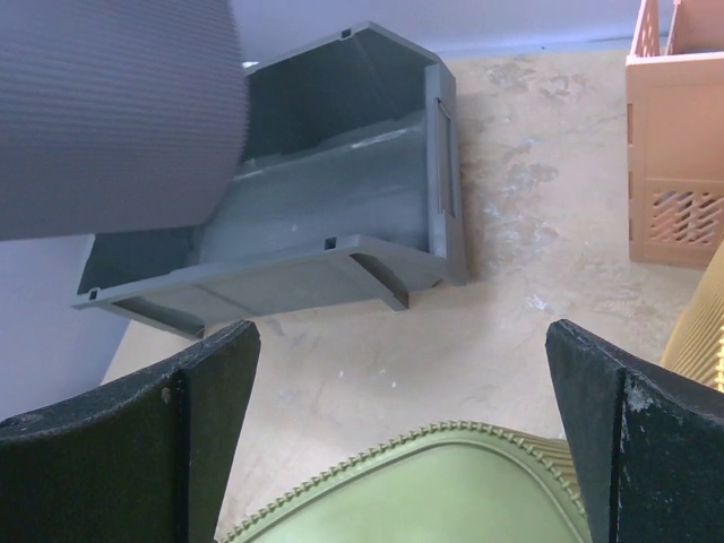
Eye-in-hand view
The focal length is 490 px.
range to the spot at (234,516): 22.8 inches
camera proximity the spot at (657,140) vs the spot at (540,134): The spot at (657,140)
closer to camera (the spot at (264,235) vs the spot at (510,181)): The spot at (510,181)
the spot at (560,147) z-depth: 22.3 inches
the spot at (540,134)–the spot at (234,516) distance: 23.1 inches
